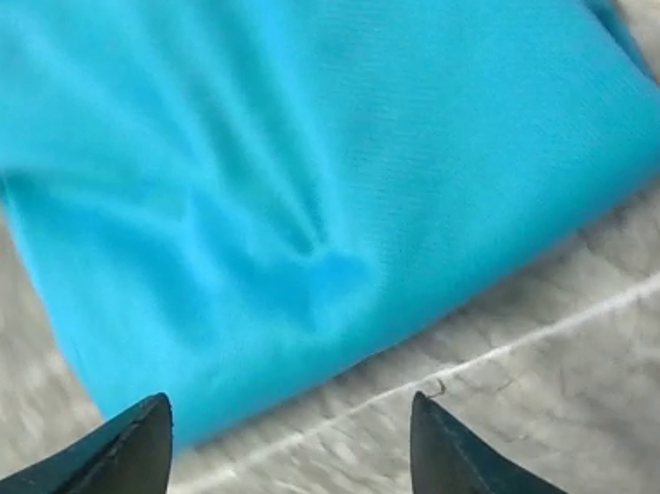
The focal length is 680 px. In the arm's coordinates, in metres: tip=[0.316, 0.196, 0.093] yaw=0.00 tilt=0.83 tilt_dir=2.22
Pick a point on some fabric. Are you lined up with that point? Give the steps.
Fabric: at (269, 142)
Spot straight below the gripper: (438, 335)
Error right in the picture ≈ -0.039 m
Error up in the picture ≈ 0.058 m
Picture right, in the arm's axes = (cos(yaw), sin(yaw)) = (cos(0.00), sin(0.00)) = (1.000, 0.000)
Picture up, in the arm's axes = (-sin(yaw), cos(yaw)) = (0.000, 1.000)
Move = error right × picture right + error up × picture up = -0.039 × (1.000, 0.000) + 0.058 × (0.000, 1.000) = (-0.039, 0.058) m
New position = tip + move = (0.316, 0.196) + (-0.039, 0.058) = (0.277, 0.254) m
Length of the move = √((-0.039)² + 0.058²) = 0.070 m
Lined up (within 0.02 m)? 0.070 ≥ 0.02, so no
